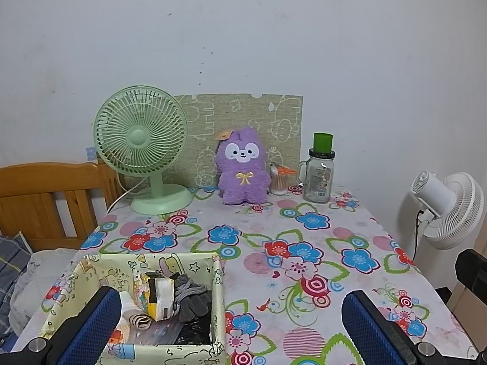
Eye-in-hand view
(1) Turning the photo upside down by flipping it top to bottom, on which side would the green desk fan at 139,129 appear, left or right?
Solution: left
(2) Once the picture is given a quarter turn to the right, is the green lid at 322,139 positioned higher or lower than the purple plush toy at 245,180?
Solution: lower
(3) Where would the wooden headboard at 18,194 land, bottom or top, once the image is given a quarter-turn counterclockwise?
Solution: bottom
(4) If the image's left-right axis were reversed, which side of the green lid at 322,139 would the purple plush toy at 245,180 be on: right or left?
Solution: right
